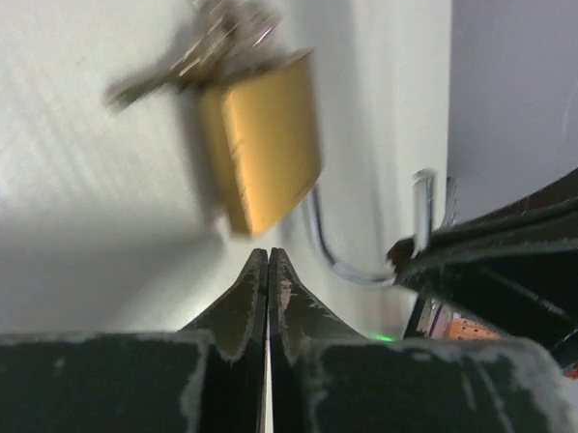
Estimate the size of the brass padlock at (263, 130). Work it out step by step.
Real size ≈ 5.0 cm
Opposite edges: (254, 72), (277, 221)
Size in pixels = √((277 - 254)² + (221 - 72)²) = 151 px
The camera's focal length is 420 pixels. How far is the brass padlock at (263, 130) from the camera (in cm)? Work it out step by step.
Distance = focal length × real size / size in pixels = 420 × 5.0 / 151 = 13.9 cm
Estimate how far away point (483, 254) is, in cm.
17.1
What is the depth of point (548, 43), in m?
0.500
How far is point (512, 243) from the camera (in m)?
0.169
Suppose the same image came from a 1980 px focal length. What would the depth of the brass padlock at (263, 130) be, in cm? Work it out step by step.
Distance = focal length × real size / size in pixels = 1980 × 5.0 / 151 = 65.6 cm
